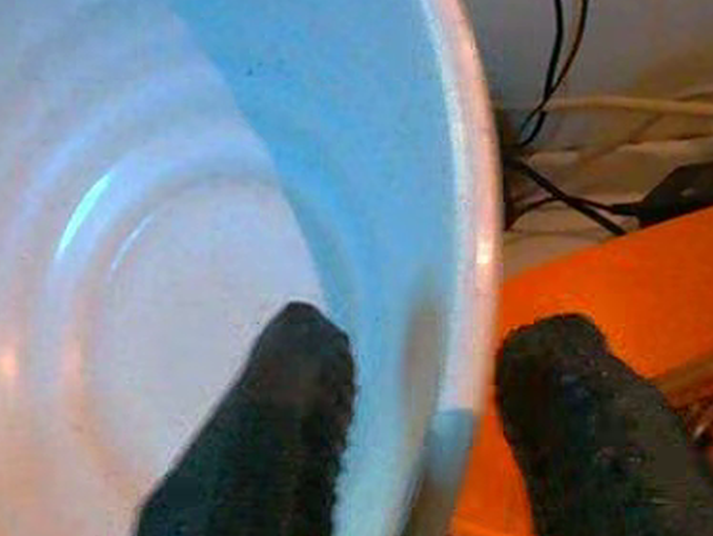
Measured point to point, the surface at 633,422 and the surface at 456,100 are 0.038 m apart.
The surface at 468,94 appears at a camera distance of 0.082 m.
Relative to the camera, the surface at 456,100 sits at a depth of 0.082 m.
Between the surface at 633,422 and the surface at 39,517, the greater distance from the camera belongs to the surface at 39,517.
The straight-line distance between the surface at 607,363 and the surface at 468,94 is 0.033 m.
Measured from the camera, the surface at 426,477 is 0.076 m away.
